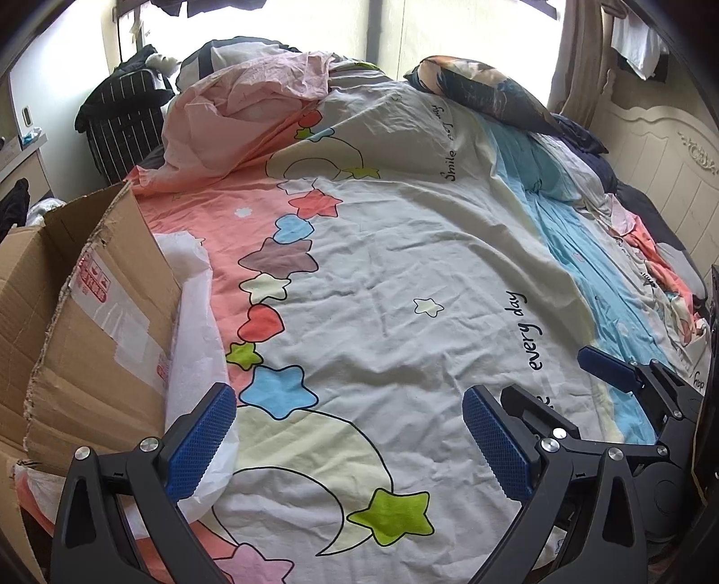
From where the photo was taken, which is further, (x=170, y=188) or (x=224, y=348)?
(x=170, y=188)

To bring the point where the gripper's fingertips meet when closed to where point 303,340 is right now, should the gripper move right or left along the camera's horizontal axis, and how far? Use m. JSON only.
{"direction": "left", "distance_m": 0.044}

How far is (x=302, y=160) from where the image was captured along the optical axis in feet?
1.53

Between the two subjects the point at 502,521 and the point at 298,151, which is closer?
the point at 502,521

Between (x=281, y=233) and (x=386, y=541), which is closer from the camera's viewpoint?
(x=386, y=541)

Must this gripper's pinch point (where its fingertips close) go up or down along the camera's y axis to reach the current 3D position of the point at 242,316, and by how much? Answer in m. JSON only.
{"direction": "up", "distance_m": 0.025}

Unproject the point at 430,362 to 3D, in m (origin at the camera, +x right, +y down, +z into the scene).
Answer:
(0.077, 0.052, 0.251)

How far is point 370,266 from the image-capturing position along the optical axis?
32.7 centimetres

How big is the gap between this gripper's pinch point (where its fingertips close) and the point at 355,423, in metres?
0.11

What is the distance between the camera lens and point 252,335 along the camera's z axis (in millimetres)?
263

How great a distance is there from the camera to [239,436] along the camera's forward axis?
0.675 ft

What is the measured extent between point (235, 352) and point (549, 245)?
497 mm

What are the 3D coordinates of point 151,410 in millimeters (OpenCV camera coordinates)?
(-163, 85, 175)

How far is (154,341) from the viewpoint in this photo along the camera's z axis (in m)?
0.20

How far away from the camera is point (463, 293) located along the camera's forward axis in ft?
1.01

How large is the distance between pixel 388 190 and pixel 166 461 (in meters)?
0.47

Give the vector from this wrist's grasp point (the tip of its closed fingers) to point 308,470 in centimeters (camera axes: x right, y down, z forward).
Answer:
(-3.2, 9.5, 6.3)

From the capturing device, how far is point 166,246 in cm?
29.8

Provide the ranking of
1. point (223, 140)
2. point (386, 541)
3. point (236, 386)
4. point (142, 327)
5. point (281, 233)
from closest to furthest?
point (386, 541) < point (142, 327) < point (236, 386) < point (281, 233) < point (223, 140)

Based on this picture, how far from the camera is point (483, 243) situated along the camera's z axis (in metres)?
0.35

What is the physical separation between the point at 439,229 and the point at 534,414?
31.9 centimetres

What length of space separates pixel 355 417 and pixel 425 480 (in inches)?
3.25

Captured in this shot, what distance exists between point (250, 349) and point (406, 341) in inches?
5.98

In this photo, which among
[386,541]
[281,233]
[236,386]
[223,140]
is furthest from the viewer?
[223,140]

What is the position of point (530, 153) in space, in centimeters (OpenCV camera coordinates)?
(44.3, -37.8, 49.0)

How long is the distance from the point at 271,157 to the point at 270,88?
141 millimetres

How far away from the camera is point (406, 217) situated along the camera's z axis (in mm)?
392
